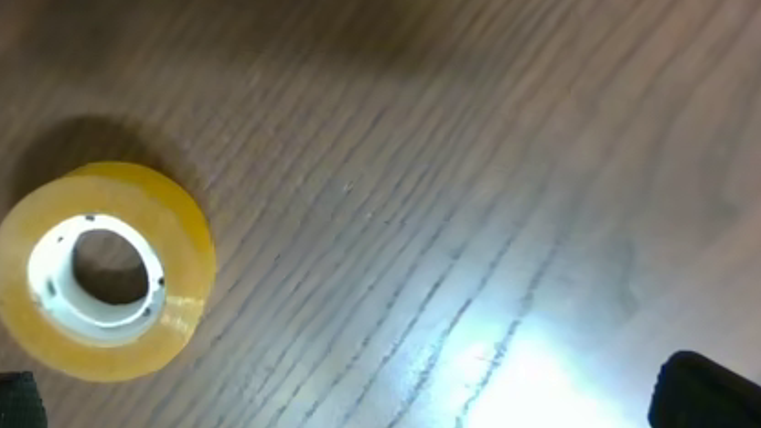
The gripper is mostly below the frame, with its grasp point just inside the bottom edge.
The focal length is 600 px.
Quick check: fingertips to the yellow tape roll @ (103, 341), along the approach axis, how far? -> 5.4 centimeters
The yellow tape roll @ (103, 341) sits on which side of the fingers, left or right? -> Left
